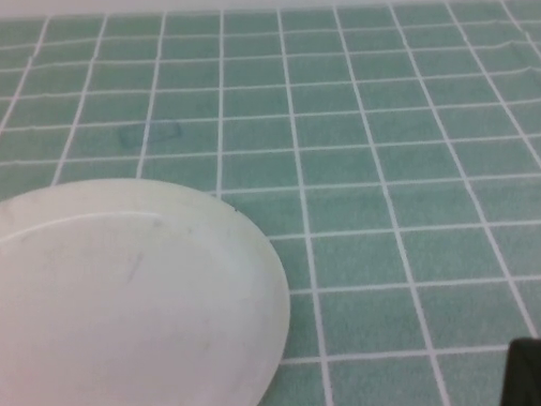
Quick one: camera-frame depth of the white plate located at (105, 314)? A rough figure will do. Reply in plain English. The range from the camera to the white plate located at (105, 314) is 312 millimetres.
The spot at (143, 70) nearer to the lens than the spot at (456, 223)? No
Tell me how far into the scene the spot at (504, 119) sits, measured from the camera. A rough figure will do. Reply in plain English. The depth at the spot at (504, 119) is 425 millimetres.
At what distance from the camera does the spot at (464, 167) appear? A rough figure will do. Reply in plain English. Relative to the camera, the spot at (464, 167) sits at a depth of 390 millimetres.
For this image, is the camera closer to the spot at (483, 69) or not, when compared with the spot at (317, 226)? No
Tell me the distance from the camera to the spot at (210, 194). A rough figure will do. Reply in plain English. The depth of the spot at (210, 194) is 377 millimetres.
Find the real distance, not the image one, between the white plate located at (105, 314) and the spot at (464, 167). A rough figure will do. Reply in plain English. The direct distance between the white plate located at (105, 314) and the spot at (464, 167) works out to 224 millimetres.
